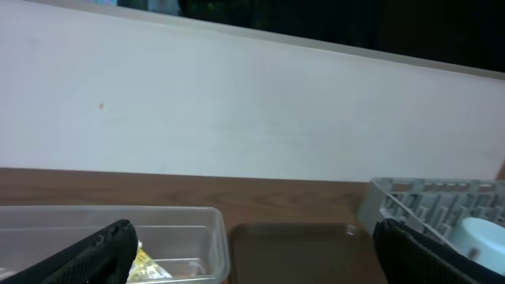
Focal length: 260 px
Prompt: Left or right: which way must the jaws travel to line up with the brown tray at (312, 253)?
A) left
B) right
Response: B

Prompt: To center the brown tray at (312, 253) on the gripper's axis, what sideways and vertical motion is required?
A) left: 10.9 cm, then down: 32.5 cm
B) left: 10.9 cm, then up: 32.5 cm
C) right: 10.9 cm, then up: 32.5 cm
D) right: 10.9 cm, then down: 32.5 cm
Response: D

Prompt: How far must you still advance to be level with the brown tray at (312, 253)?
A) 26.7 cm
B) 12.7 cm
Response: A

